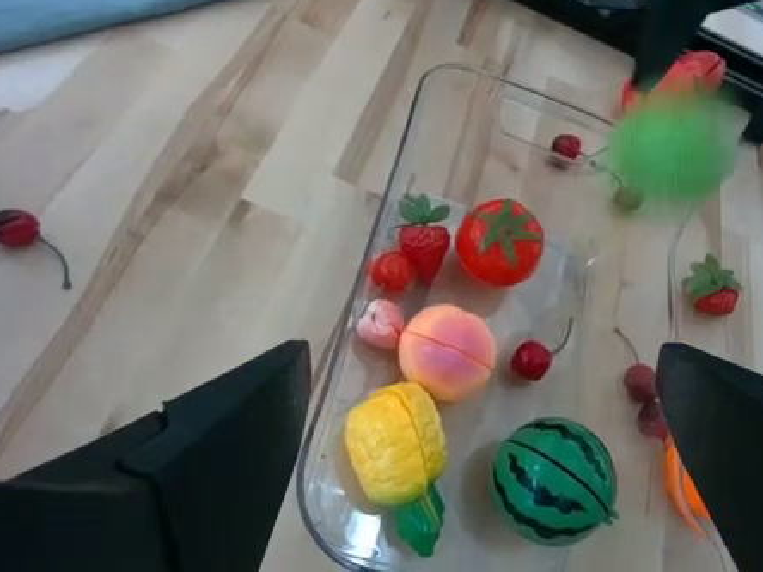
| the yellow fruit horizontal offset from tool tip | left: 3 cm |
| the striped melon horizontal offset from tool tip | right: 5 cm |
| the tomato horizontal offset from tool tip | right: 3 cm |
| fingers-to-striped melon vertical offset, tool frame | down: 13 cm |
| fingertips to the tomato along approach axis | 22 cm |
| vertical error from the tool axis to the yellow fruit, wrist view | down: 11 cm |
